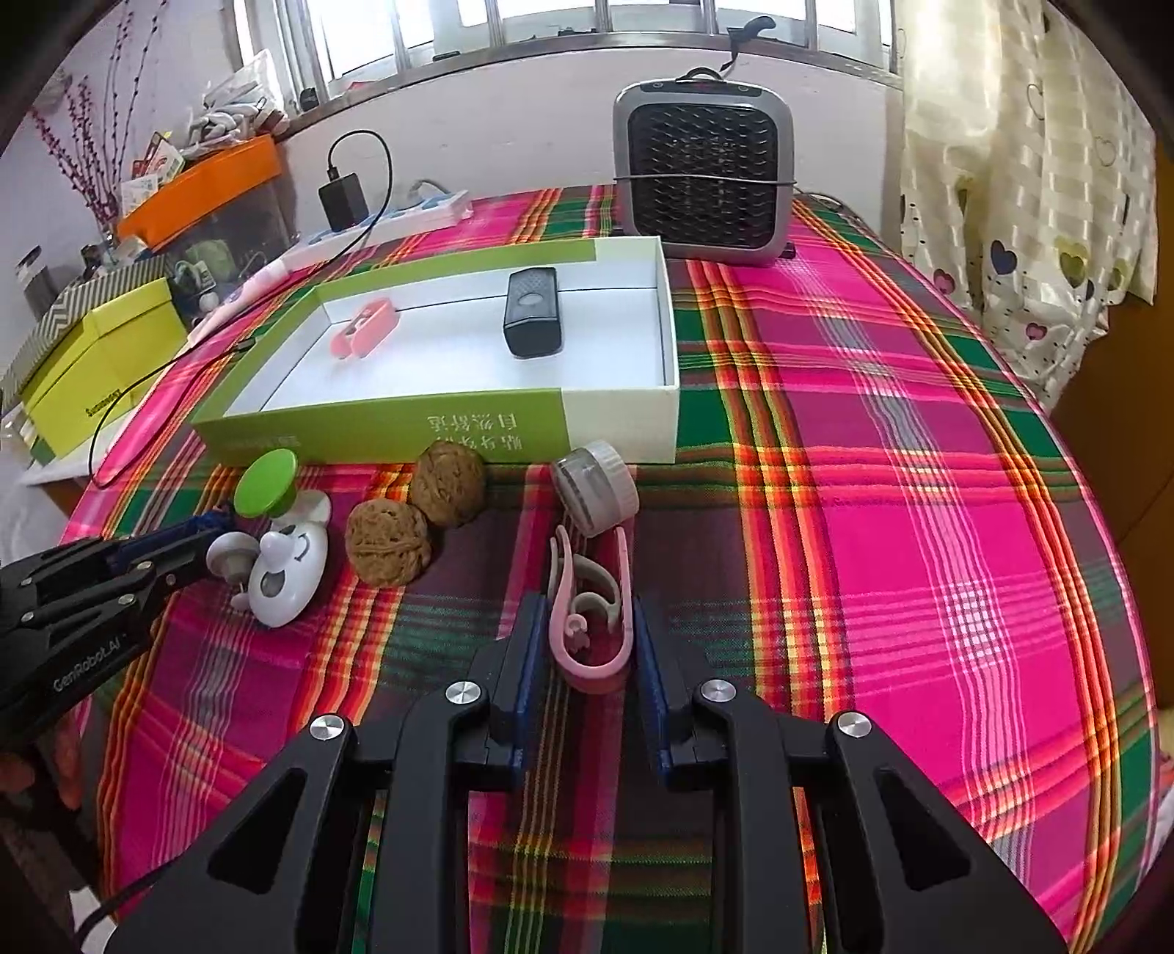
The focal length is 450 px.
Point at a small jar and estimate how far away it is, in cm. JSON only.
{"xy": [593, 481], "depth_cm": 13.1}
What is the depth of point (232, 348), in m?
0.309
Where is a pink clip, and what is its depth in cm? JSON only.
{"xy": [376, 319], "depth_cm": 24.3}
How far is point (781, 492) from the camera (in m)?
0.151
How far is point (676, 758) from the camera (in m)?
0.063
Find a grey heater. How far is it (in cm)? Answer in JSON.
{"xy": [703, 144], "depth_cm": 20.7}
